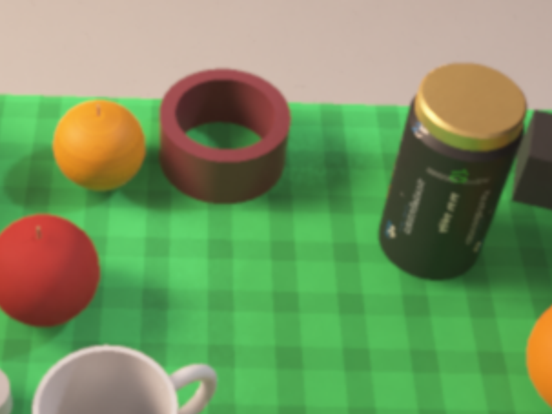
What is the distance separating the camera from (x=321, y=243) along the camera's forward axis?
0.813 meters

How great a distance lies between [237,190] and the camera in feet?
2.688

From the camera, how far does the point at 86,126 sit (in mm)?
785

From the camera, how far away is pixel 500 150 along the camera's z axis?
0.701m

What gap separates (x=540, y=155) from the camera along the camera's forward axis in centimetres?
81.8
